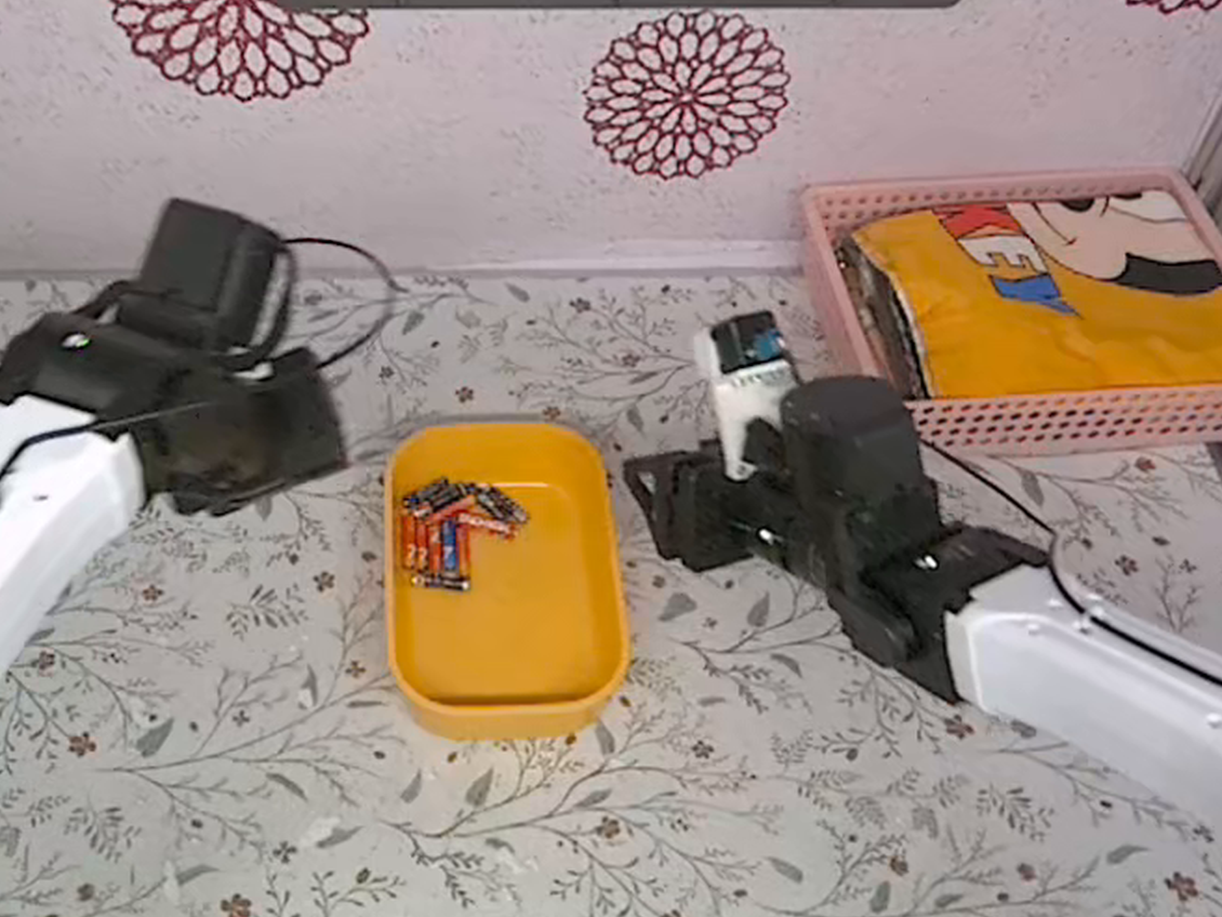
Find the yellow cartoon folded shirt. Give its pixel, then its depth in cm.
(1051, 296), 112.2 cm
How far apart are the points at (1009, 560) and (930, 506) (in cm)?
5.7
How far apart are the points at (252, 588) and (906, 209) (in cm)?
65.7
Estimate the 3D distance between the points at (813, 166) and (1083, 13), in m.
0.237
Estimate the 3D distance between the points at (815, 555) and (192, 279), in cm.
35.8
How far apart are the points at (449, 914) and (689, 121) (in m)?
0.670
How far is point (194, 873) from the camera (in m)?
0.900
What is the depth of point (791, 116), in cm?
117.5
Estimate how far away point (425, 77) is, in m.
1.134
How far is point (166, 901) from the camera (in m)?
0.887
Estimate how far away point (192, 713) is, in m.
0.975
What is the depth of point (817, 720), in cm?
97.0
